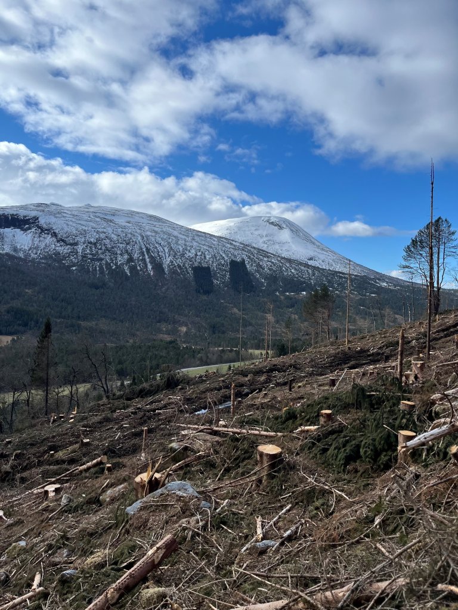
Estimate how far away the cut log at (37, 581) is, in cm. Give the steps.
Opposite edges: (39, 572), (33, 590)
Real size ≈ 22.7 cm
Size in the image = √((39 − 33)² + (590 − 572)²) = 19 px
Focal length ≈ 380 px
Distance = focal length × real size / size in the image = 380 × 22.7 / 19 = 454.0 cm
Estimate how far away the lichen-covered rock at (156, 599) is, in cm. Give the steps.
Opposite edges: (138, 599), (170, 592)
Real size ≈ 32.2 cm
Size in the image = √((170 − 138)² + (599 − 592)²) = 33 px
Distance = focal length × real size / size in the image = 380 × 32.2 / 33 = 370.8 cm
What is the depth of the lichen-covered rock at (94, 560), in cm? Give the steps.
Opposite edges: (81, 568), (108, 554)
Real size ≈ 37.5 cm
Size in the image = √((108 − 81)² + (568 − 554)²) = 30 px
Distance = focal length × real size / size in the image = 380 × 37.5 / 30 = 475.0 cm
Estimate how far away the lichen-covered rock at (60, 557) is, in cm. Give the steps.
Opposite edges: (51, 565), (68, 549)
Real size ≈ 32.6 cm
Size in the image = √((68 − 51)² + (565 − 549)²) = 23 px
Distance = focal length × real size / size in the image = 380 × 32.6 / 23 = 538.6 cm
